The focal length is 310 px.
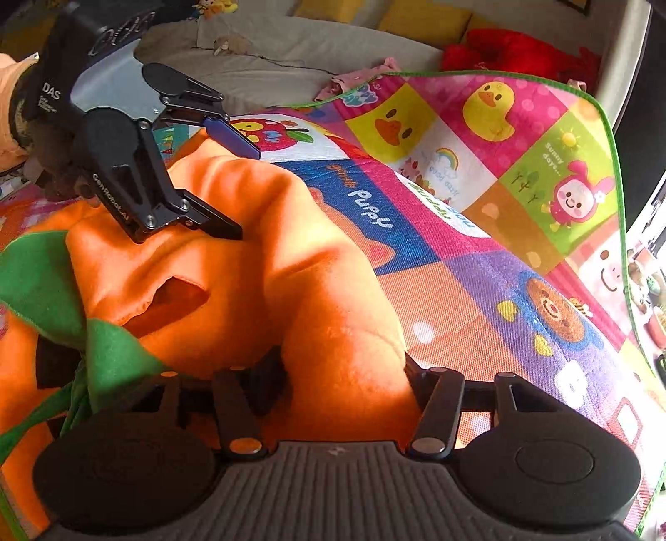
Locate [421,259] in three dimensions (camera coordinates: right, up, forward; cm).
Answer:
(7.3, 2.0, 26.3)

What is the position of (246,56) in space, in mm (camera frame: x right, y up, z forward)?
(-475, 1180, 1257)

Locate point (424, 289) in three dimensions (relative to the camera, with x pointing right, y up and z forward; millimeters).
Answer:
(69, -6, 240)

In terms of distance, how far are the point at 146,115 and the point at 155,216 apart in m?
0.081

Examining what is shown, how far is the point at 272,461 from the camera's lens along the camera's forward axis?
51mm

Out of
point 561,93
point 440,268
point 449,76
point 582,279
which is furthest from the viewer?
point 449,76

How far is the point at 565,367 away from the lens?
0.671ft

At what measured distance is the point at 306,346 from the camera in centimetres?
10.1

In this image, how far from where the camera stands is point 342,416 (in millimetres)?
83

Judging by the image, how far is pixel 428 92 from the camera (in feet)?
1.899

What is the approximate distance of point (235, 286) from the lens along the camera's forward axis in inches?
5.45

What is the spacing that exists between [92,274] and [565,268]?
2.042ft

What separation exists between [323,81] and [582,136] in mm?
910

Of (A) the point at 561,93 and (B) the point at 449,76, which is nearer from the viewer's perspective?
(A) the point at 561,93

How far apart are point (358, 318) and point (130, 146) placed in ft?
0.520

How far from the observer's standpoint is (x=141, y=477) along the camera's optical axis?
3.9 cm

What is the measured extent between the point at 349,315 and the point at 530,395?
0.065 metres

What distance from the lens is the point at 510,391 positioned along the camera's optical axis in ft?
0.238

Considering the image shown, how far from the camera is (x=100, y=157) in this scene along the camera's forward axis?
118 millimetres

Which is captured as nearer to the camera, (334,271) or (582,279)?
(334,271)

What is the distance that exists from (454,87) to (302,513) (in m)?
0.691

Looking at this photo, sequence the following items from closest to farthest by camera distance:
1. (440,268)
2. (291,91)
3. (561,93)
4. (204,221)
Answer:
1. (204,221)
2. (440,268)
3. (561,93)
4. (291,91)

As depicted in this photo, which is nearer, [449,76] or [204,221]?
[204,221]
